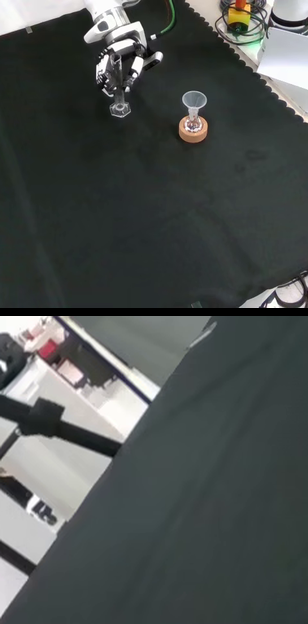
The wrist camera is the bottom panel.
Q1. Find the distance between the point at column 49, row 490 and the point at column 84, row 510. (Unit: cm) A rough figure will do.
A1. Close to 249 cm.

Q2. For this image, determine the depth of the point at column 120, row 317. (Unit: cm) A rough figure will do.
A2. Looks like 250 cm.

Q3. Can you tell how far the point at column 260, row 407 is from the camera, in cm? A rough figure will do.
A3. Roughly 52 cm.

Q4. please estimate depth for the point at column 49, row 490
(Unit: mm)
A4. The point at column 49, row 490 sits about 3181 mm away.

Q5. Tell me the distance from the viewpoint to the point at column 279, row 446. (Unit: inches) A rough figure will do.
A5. 17 in, roughly.

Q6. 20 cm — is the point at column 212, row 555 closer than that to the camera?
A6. no

